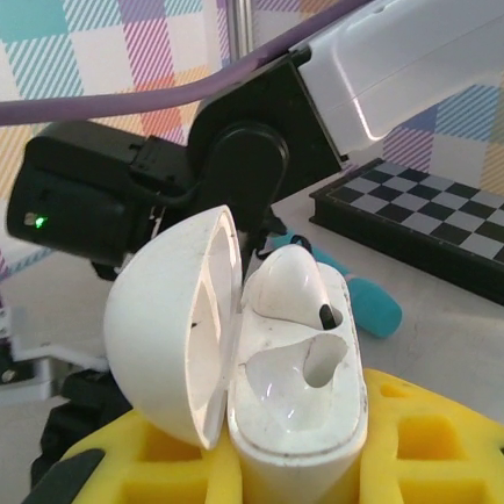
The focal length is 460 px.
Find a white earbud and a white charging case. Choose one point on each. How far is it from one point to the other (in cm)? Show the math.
White earbud: pixel (287, 289), depth ~ 8.1 cm
White charging case: pixel (266, 381), depth ~ 7.1 cm
Gap in the image plane ~ 1.3 cm
Depth gap = 8.1 - 7.1 = 1.0 cm
Straight-line distance = sqrt(gap in the image plane**2 + depth gap**2) = sqrt(1.3**2 + 1.0**2) = 1.6 cm
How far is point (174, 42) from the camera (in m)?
0.745
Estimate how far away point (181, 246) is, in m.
0.071
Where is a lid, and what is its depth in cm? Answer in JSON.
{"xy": [171, 324], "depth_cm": 5.8}
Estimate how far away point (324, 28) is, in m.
0.214
